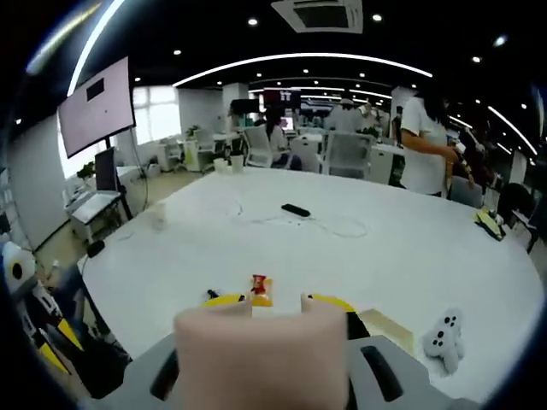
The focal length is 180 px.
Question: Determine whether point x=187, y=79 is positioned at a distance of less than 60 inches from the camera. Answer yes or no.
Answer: no

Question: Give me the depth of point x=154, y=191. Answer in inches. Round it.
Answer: Maybe 114 inches.

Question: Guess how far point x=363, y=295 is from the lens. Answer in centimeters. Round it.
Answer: Close to 35 centimeters.

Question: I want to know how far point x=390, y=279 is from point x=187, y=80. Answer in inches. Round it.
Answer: About 233 inches apart.

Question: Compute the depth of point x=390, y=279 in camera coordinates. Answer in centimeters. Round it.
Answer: 38 centimeters or so.

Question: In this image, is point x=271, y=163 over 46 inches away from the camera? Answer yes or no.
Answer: yes

